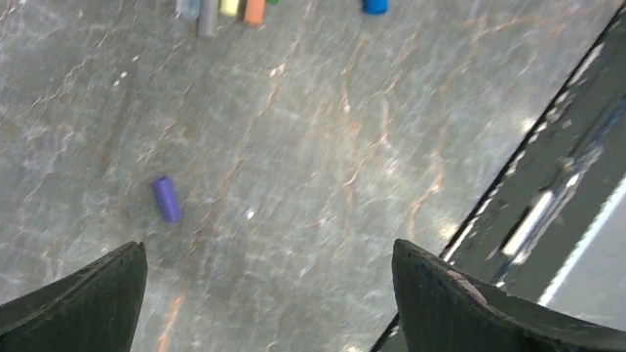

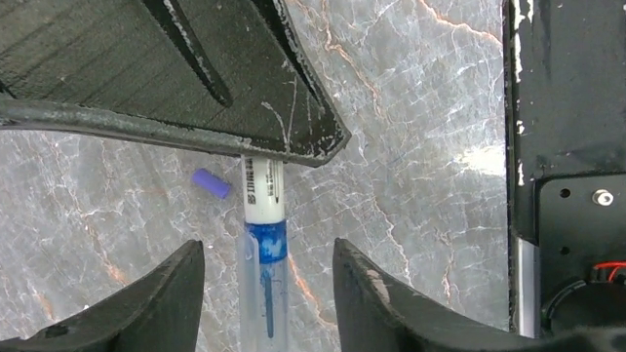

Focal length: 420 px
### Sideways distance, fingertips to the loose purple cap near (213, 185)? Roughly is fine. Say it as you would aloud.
Left by four centimetres

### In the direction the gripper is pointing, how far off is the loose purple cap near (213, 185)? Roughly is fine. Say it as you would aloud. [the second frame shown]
Fourteen centimetres

